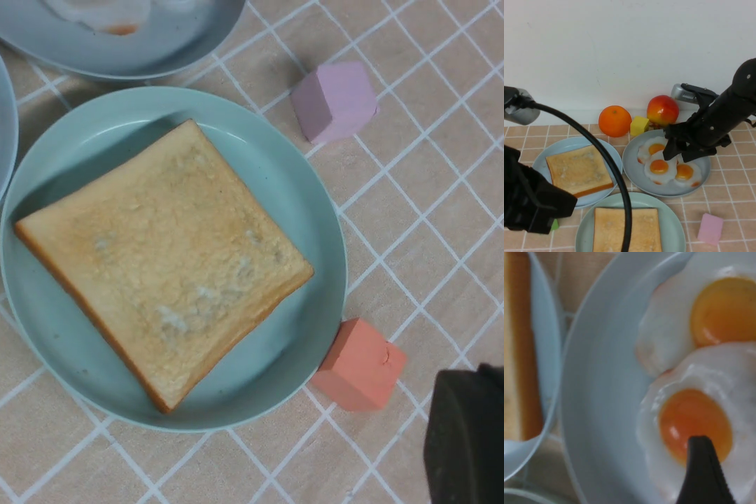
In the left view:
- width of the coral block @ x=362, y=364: 4.1 centimeters
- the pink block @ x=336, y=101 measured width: 5.0 centimeters
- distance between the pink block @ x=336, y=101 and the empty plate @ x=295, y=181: 5.5 centimeters
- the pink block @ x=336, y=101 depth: 38.4 centimeters
